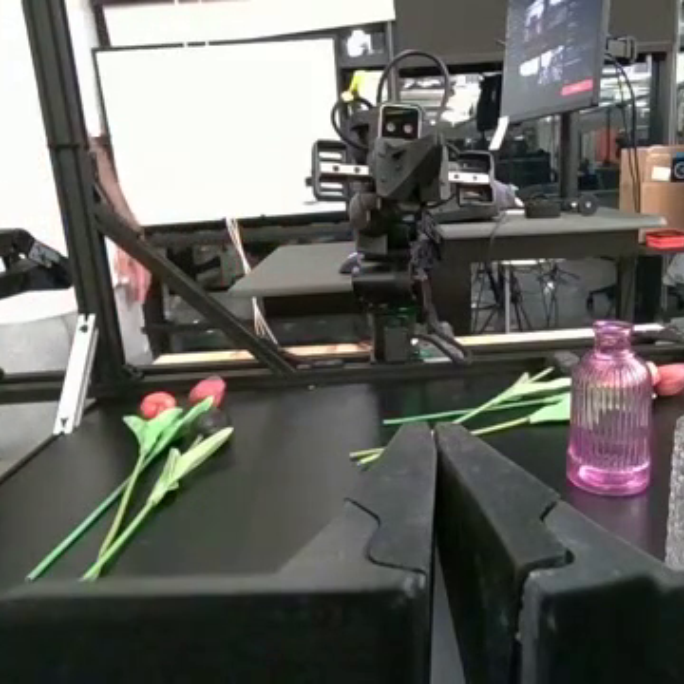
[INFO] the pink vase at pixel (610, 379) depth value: 45.2 cm
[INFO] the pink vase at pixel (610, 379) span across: 5.5 cm
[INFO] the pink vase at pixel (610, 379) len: 12.9 cm
